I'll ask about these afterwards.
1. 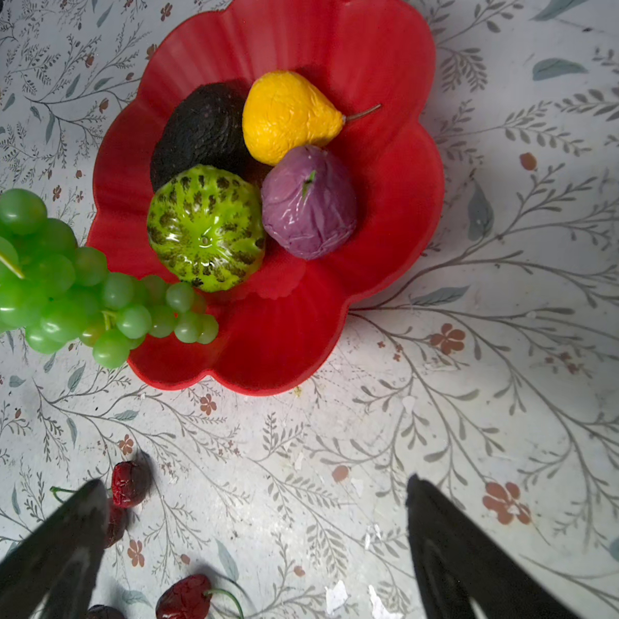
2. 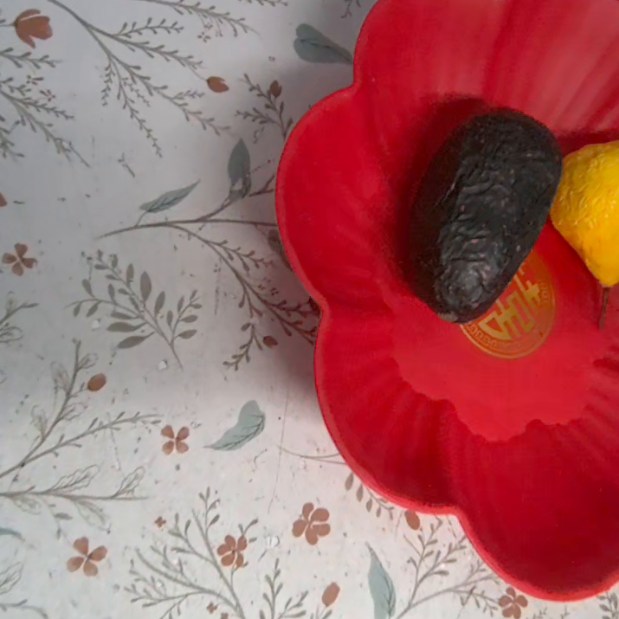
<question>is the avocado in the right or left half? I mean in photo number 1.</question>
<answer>left</answer>
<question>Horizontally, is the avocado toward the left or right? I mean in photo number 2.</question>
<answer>right</answer>
